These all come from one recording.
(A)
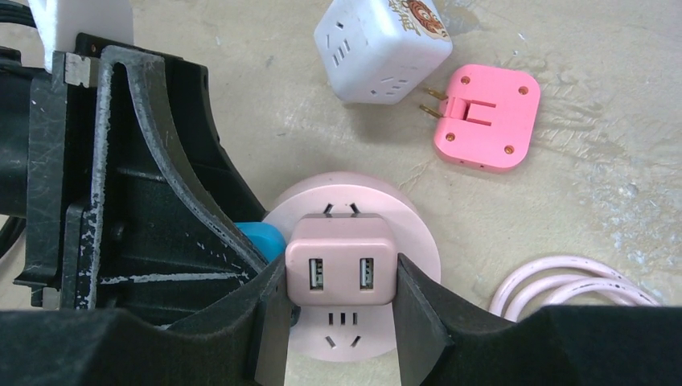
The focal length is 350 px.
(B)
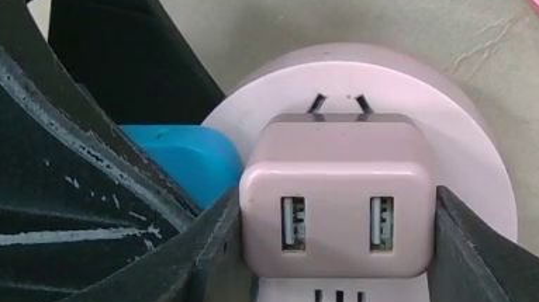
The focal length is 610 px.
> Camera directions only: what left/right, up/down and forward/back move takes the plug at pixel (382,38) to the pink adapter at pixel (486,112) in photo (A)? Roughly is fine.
Right 70 mm; down 29 mm; forward 40 mm.
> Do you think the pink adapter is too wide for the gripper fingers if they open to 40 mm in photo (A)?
Yes.
